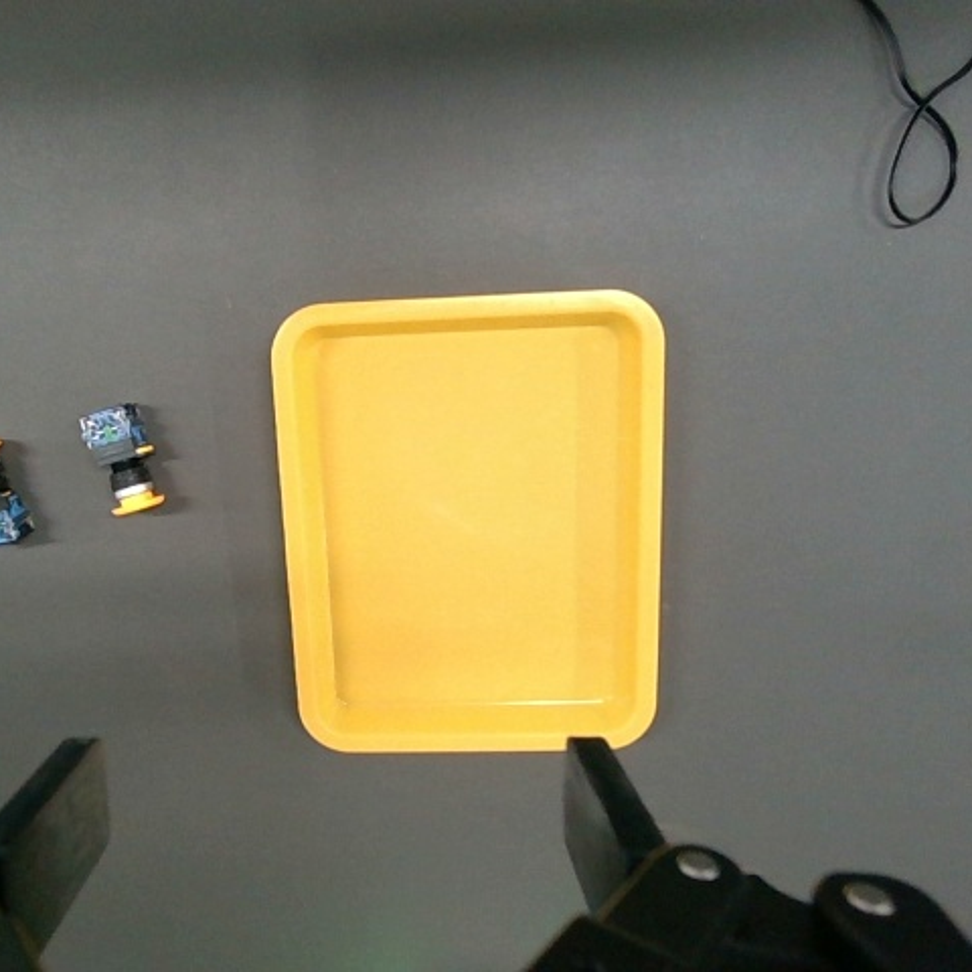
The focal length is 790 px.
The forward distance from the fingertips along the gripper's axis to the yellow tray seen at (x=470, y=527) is forty-two centimetres.
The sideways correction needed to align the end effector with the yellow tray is nine centimetres to the right.
